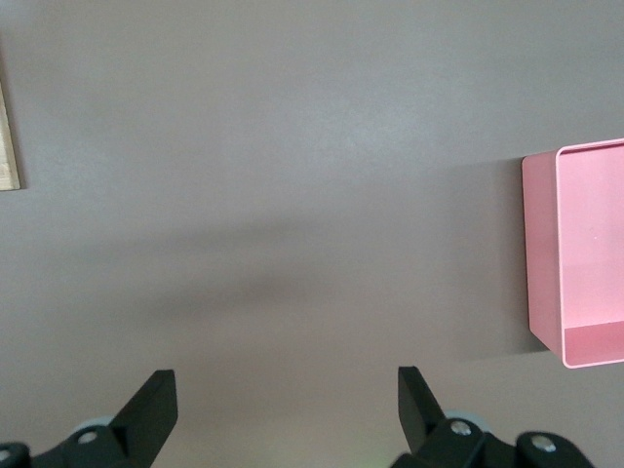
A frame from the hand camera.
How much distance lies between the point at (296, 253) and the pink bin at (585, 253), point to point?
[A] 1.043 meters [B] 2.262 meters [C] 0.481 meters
C
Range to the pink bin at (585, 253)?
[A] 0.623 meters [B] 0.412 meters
A
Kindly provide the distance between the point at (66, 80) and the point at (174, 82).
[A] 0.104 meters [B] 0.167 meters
B
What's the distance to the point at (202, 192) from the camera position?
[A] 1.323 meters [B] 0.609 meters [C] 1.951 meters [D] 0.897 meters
B
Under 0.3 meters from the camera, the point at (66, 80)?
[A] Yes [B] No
B
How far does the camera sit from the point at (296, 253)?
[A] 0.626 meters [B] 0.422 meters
A
